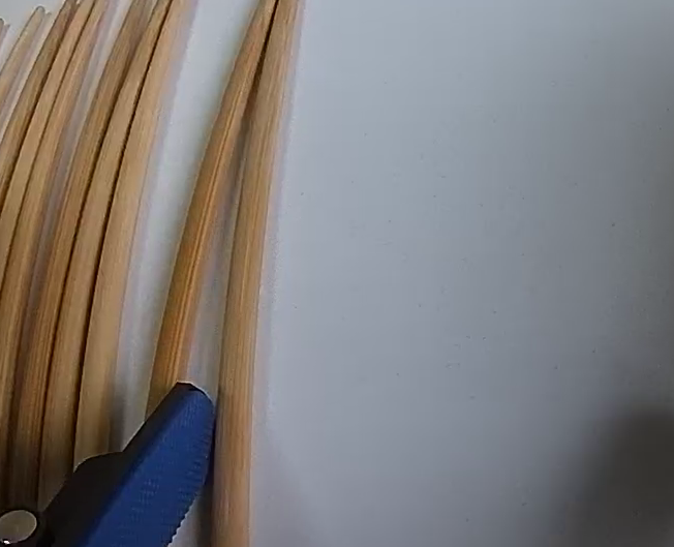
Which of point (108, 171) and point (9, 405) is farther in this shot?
point (108, 171)

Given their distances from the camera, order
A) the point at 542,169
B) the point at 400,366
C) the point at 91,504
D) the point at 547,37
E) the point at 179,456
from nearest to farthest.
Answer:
the point at 91,504
the point at 179,456
the point at 400,366
the point at 542,169
the point at 547,37

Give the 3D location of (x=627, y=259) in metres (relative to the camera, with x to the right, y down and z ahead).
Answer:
(0.066, -0.003, 0.133)

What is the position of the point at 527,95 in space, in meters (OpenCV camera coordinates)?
(0.051, -0.048, 0.161)

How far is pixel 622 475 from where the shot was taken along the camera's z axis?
11.0 centimetres

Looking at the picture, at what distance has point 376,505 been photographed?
11.4 cm

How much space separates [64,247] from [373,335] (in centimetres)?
7.9

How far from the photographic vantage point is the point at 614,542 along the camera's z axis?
0.10 metres

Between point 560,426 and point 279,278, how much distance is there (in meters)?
0.07

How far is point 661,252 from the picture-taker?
133 mm

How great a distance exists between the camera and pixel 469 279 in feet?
0.44

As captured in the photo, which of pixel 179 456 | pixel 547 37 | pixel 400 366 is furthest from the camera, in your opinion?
pixel 547 37

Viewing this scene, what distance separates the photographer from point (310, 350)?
13.1 centimetres

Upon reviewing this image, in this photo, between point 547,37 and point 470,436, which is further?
point 547,37

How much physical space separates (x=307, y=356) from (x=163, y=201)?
56 mm

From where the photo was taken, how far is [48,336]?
0.442 ft

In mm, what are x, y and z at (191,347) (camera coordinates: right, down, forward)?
(-32, 16, 135)

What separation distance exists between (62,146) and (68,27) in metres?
0.06

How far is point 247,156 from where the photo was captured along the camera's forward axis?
157 millimetres

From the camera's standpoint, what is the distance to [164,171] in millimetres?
160

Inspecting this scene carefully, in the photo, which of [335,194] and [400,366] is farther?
[335,194]

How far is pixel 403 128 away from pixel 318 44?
43 mm

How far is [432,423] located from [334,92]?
0.09 meters
